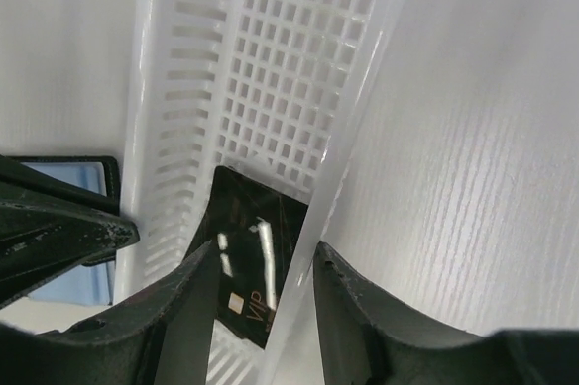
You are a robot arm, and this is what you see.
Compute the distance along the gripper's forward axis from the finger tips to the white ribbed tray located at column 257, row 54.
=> around 11.2 centimetres
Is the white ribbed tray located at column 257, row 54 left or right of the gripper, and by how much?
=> left by 0.6 centimetres
